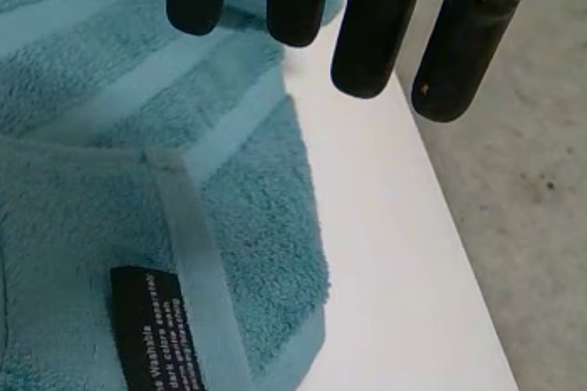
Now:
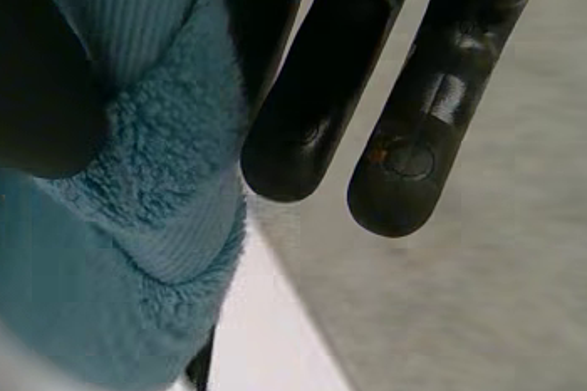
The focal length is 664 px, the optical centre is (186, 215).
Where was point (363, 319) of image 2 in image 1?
out of view
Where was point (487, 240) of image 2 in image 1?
out of view
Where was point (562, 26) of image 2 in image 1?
out of view
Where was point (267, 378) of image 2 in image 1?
out of view
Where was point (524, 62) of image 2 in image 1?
out of view
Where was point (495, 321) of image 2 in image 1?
out of view
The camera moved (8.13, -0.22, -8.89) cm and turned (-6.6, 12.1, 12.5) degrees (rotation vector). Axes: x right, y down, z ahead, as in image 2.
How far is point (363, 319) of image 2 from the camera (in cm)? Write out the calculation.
Same point in image 1: out of view, so can't triangulate
Estimated depth ≈ 63.2 cm
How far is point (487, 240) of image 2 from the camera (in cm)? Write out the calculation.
Same point in image 1: out of view, so can't triangulate
Estimated depth ≈ 57.0 cm
